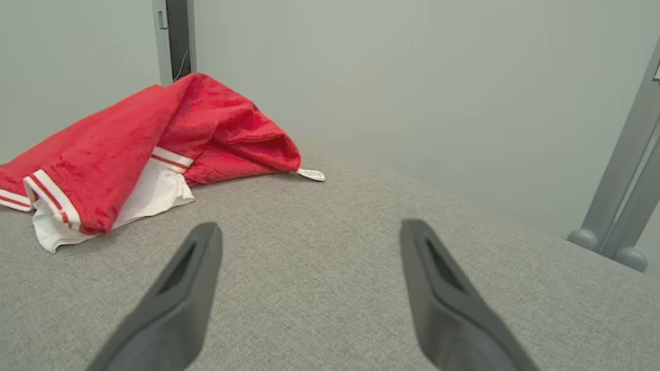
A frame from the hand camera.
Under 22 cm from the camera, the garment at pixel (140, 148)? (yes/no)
no
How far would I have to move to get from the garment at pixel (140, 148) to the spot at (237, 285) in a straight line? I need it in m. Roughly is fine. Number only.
0.16
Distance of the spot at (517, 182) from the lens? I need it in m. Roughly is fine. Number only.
0.75
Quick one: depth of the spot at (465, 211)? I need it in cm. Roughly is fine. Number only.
46
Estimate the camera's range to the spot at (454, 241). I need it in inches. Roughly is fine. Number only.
15
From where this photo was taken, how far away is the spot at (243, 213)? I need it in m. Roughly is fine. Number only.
0.40
